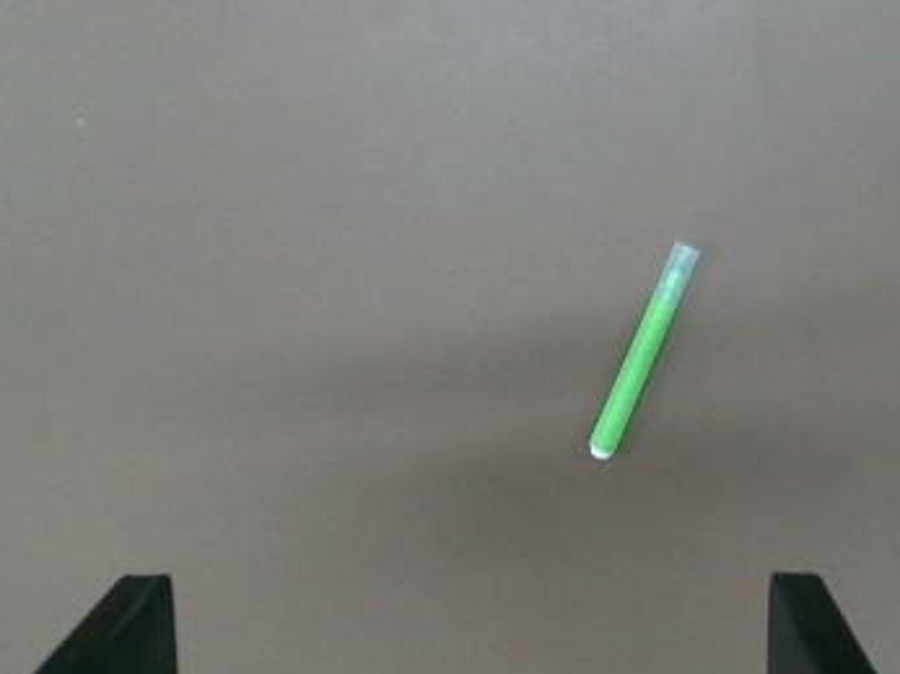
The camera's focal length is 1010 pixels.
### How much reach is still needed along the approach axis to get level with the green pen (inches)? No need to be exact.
16

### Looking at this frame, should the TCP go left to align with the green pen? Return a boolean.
False

